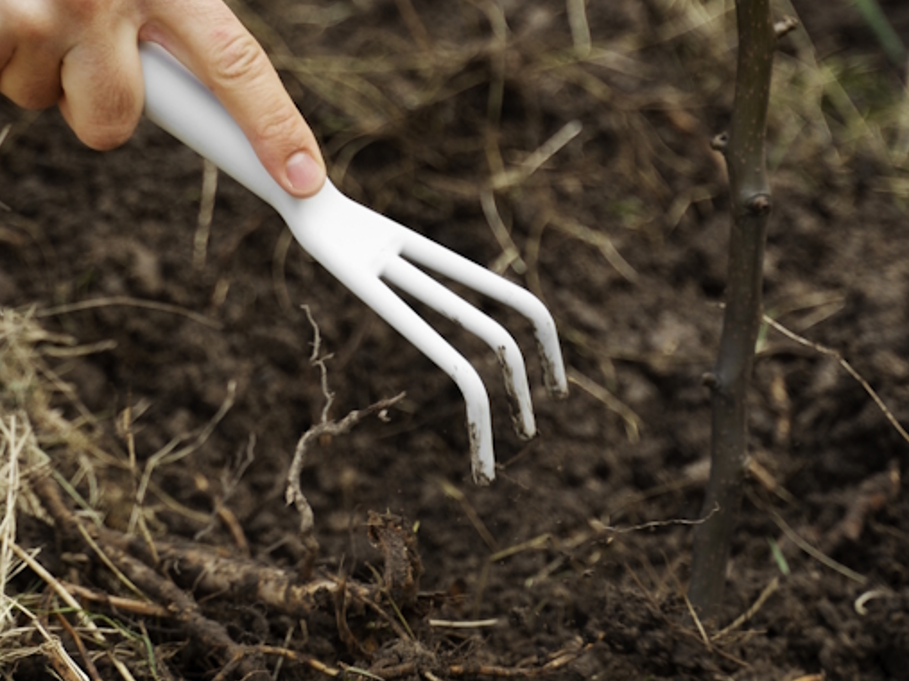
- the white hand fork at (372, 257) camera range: 55 cm.
